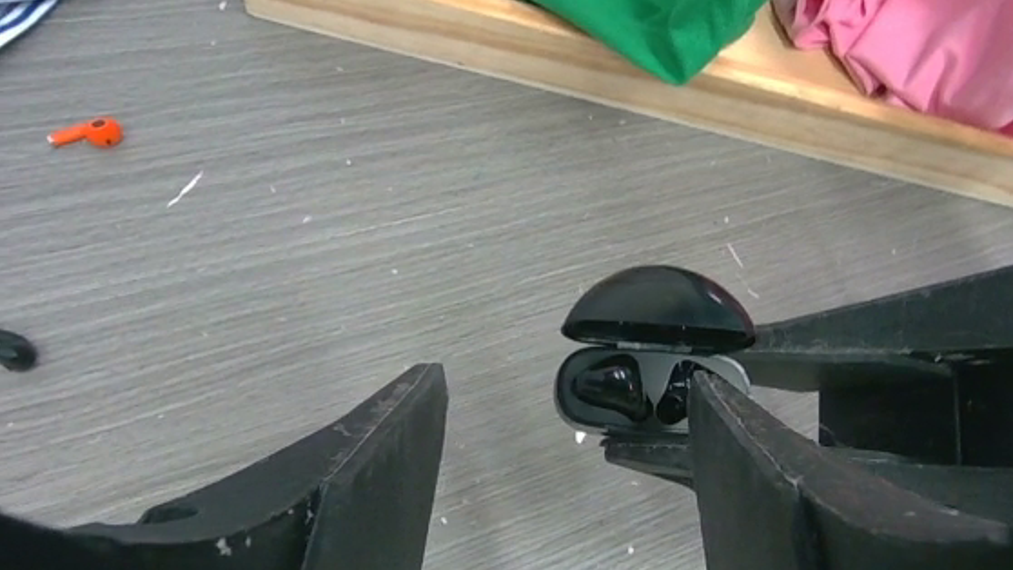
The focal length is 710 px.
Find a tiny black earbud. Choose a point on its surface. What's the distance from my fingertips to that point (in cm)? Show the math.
Where the fingertips would meet: at (563, 385), depth ≈ 14.9 cm
Tiny black earbud: at (612, 383), depth ≈ 16.8 cm
Ahead = object depth − fingertip depth = 16.8 − 14.9 = 1.9 cm
Right of the fingertips ≈ 1.1 cm
Down from the fingertips ≈ 0.2 cm
Straight-line distance = √(ahead² + right² + down²) = √(1.9² + 1.1² + 0.2²) = 2.2 cm
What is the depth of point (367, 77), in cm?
41.6
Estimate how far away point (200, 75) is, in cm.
38.7
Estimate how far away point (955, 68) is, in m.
0.477
